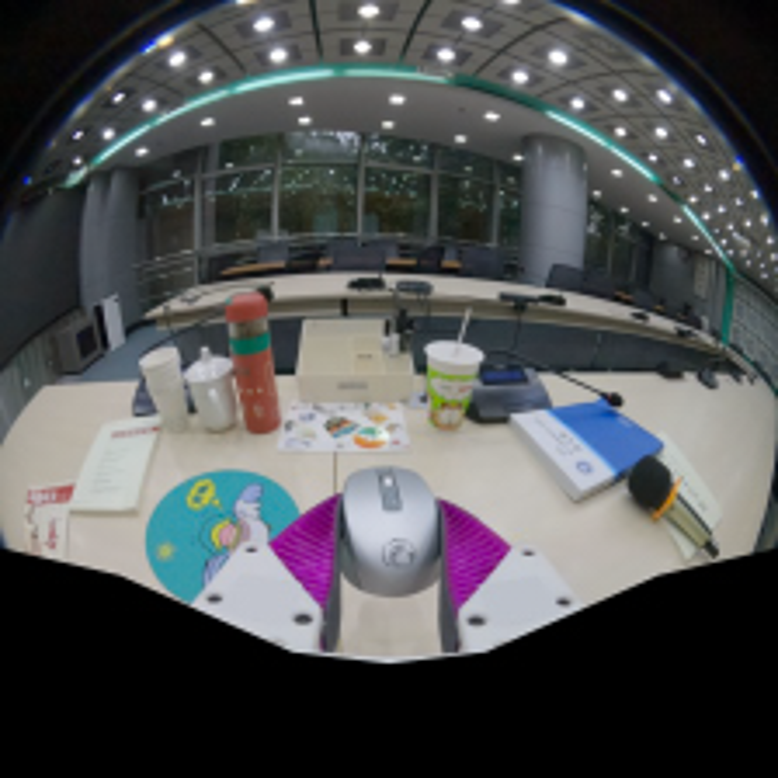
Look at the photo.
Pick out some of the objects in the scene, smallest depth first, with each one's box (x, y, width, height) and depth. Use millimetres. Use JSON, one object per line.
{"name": "round teal mouse pad", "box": [146, 469, 153, 132], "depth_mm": 303}
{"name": "red thermos bottle", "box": [226, 292, 55, 142], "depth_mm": 387}
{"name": "white ceramic mug", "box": [184, 347, 52, 84], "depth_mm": 417}
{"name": "blue and white book", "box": [511, 399, 152, 101], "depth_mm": 428}
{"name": "white paper cup", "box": [424, 340, 59, 91], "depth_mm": 438}
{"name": "colorful sticker sheet", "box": [278, 403, 132, 49], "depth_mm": 504}
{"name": "beige box", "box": [295, 320, 118, 83], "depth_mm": 599}

